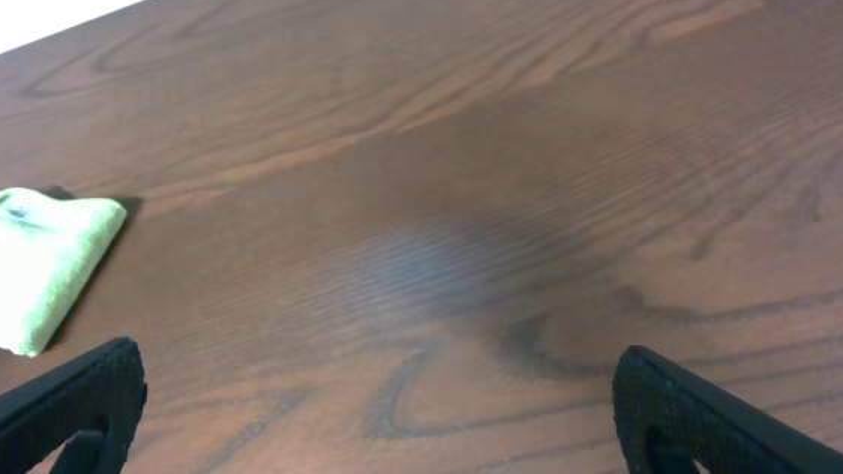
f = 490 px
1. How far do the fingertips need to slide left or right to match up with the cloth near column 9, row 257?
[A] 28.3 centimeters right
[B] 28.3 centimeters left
[B] 28.3 centimeters left
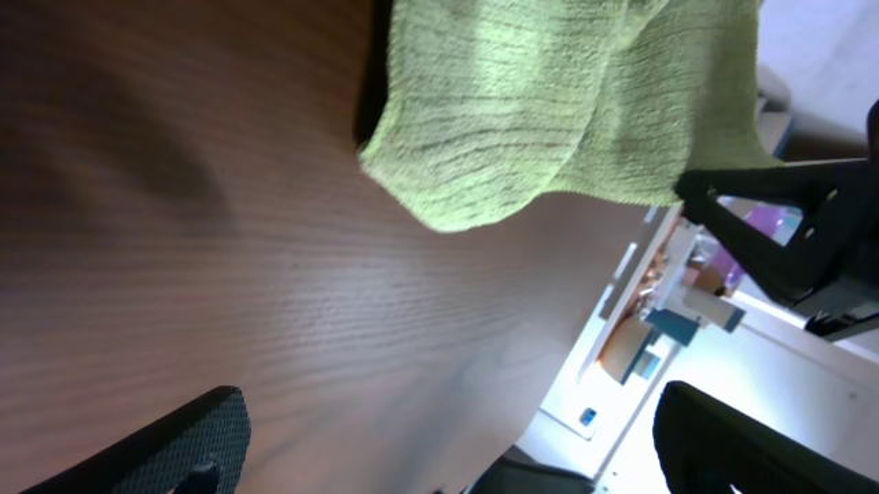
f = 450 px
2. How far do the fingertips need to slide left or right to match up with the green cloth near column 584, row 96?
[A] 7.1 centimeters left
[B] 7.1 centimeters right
[B] 7.1 centimeters right
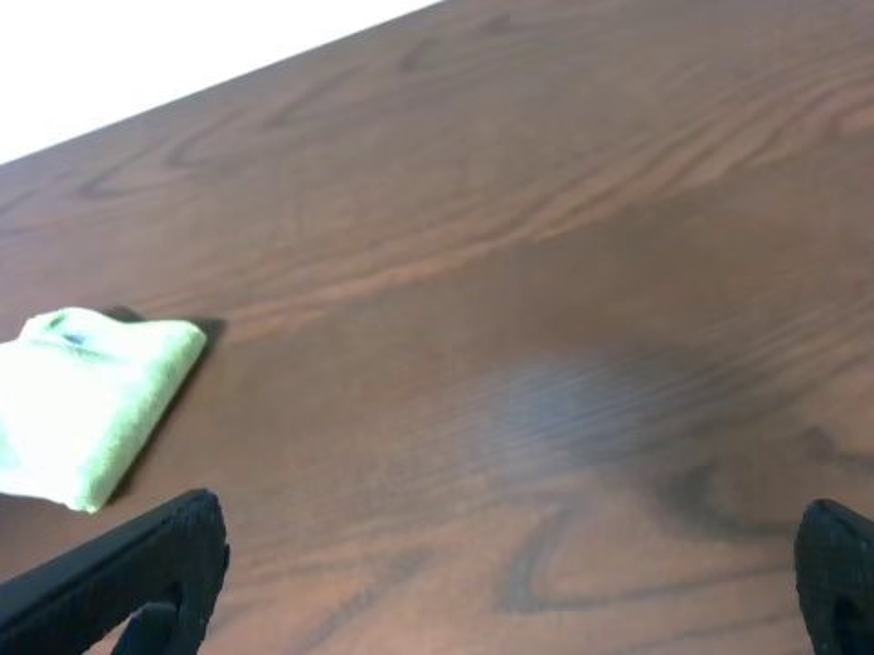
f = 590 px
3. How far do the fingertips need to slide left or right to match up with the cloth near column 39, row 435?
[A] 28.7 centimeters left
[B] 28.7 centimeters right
[A] 28.7 centimeters left
